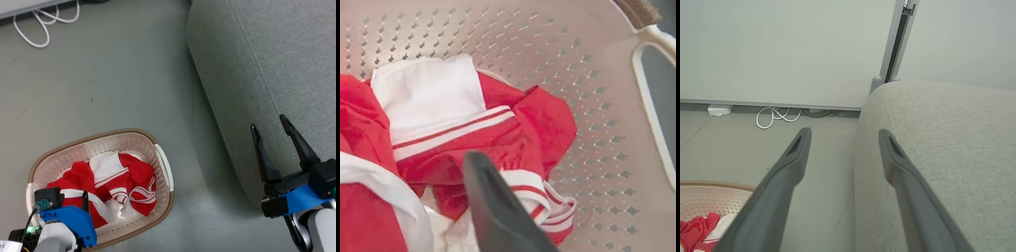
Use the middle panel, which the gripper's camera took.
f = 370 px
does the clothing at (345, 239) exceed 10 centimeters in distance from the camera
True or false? True.
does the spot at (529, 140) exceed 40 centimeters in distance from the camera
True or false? False.
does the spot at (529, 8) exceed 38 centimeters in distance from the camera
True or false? False.
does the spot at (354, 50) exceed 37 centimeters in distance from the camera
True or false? False.
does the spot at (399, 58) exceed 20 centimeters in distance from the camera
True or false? True.
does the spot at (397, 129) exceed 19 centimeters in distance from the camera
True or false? True.
